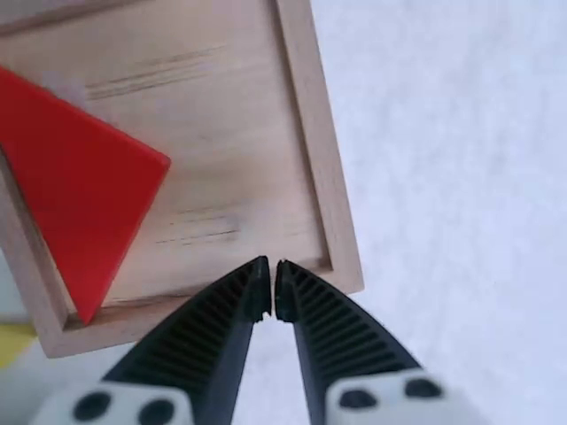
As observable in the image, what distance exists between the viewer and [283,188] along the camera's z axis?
0.482ft

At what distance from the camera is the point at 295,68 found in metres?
0.14

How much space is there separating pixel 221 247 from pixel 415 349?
92mm

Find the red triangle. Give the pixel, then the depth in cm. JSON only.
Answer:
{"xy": [76, 204], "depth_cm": 14.2}

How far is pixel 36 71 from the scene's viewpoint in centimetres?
13.2

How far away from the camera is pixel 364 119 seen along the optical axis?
14.2 centimetres

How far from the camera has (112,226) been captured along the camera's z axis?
144 millimetres

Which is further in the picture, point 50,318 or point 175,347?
point 50,318

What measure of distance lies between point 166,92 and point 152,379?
3.70 inches

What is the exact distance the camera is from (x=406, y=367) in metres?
0.08

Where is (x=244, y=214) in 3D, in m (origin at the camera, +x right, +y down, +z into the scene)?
(-0.018, 0.001, 0.149)

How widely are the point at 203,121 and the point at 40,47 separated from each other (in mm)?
57

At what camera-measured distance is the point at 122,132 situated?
0.453 ft

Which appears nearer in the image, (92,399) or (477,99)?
(92,399)

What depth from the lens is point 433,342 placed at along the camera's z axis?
16.8 cm

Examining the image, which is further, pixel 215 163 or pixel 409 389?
pixel 215 163

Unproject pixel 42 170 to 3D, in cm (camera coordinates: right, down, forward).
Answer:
(-8.6, -1.5, 13.8)

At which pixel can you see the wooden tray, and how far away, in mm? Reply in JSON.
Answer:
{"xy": [306, 132], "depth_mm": 141}
